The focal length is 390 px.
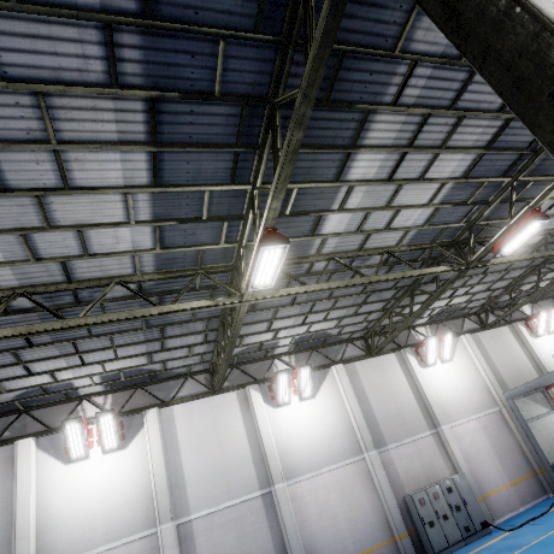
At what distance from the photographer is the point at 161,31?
5.22 m

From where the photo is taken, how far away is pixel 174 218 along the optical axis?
821 cm

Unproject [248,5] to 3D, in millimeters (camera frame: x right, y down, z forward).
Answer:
(-359, -3593, 5209)

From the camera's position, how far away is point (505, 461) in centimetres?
1679

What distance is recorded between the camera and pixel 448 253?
1237 cm

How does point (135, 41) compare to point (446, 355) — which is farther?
point (446, 355)

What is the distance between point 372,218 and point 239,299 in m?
4.18

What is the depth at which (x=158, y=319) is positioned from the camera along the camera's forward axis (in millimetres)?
11629

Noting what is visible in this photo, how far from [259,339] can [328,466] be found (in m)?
5.80

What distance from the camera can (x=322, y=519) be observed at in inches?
553

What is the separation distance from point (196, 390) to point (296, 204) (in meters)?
10.0

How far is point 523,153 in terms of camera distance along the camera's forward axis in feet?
31.7

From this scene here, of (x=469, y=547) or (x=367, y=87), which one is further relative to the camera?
(x=469, y=547)

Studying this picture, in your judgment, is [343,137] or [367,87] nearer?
[367,87]

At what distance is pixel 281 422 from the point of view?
15.7 m

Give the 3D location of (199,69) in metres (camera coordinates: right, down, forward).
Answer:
(-1.11, -3.02, 5.75)

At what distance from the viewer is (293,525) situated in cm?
1355

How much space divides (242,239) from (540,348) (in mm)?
20348

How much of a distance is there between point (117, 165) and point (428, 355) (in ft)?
54.0

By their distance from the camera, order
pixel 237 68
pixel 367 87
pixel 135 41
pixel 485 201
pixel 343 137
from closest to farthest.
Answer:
pixel 135 41 → pixel 237 68 → pixel 367 87 → pixel 343 137 → pixel 485 201

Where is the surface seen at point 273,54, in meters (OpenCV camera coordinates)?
(-0.03, -3.32, 5.85)

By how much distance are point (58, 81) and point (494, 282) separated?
60.2 ft

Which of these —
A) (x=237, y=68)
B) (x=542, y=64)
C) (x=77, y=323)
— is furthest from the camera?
(x=77, y=323)
